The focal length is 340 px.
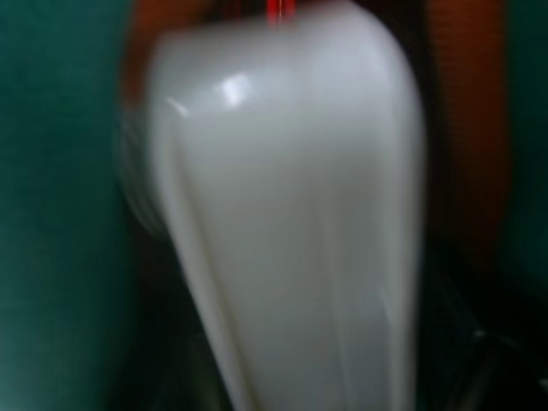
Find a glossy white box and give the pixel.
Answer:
(291, 223)

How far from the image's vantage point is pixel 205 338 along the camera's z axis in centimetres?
5.3

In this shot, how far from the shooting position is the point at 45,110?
0.185ft

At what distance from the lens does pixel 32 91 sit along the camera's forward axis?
0.055 meters

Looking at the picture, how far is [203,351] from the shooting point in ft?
0.174

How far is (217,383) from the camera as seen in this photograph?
5.3cm
